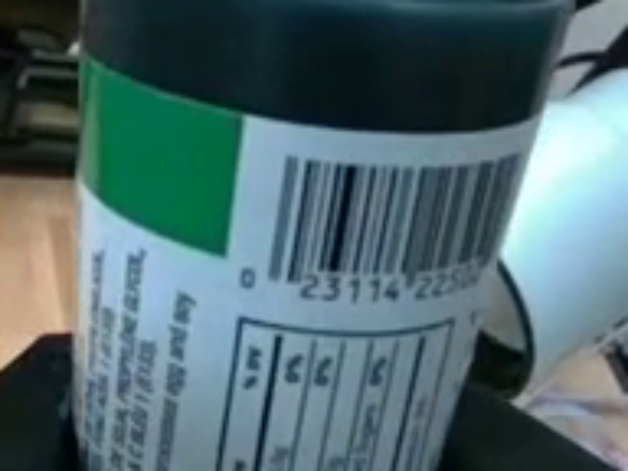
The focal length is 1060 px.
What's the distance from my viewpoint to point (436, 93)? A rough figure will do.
6cm

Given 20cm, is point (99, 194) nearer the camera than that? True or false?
true

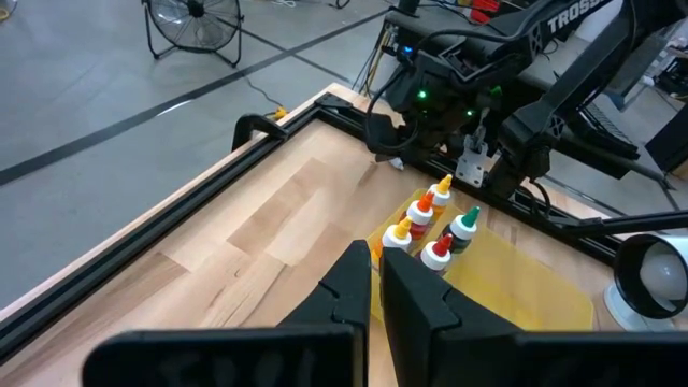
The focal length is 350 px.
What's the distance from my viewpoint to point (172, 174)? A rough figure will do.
162cm

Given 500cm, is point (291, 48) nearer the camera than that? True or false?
true

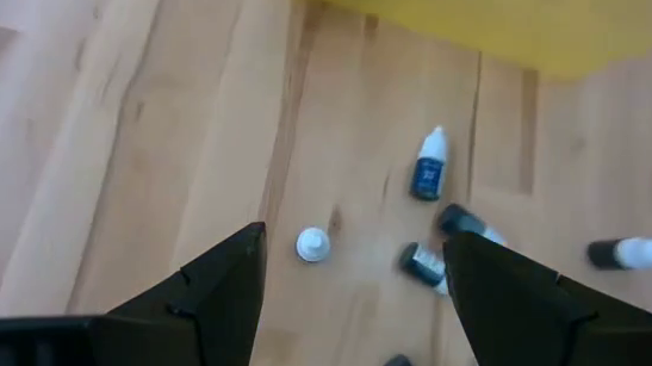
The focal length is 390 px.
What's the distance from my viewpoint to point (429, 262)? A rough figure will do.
22cm

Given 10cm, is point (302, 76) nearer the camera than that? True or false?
false

